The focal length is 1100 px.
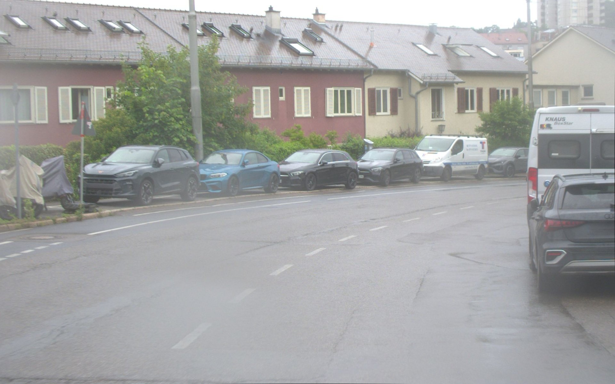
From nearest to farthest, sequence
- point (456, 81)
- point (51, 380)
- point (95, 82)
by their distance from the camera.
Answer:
point (51, 380) < point (95, 82) < point (456, 81)

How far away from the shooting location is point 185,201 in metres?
31.3

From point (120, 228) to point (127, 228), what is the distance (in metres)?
0.25

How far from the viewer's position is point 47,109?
4340cm

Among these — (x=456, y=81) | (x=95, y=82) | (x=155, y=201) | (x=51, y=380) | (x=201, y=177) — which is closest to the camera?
(x=51, y=380)

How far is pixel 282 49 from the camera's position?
2134 inches

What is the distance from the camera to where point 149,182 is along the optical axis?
28.6 m

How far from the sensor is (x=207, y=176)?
3178 centimetres

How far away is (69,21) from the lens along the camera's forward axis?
154 ft

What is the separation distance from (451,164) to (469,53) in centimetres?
2067

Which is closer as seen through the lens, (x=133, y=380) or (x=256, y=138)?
(x=133, y=380)

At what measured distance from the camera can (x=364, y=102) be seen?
189 feet

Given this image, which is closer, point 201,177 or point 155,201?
point 155,201

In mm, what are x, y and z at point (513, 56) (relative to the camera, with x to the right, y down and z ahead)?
(12987, -8153, 68404)

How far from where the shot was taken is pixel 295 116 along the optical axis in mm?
53746

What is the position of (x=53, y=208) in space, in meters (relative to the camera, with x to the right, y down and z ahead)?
(-5.61, 0.44, 24.40)

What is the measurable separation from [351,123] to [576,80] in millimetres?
22428

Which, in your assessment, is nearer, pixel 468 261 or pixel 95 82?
pixel 468 261

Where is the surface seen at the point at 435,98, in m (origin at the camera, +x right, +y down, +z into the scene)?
(7.05, -4.84, 59.58)

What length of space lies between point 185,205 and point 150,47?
12.4 metres

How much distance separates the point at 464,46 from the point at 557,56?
33.4 ft

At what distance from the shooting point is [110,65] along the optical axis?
4548 cm

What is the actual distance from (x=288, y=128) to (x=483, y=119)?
15758 millimetres
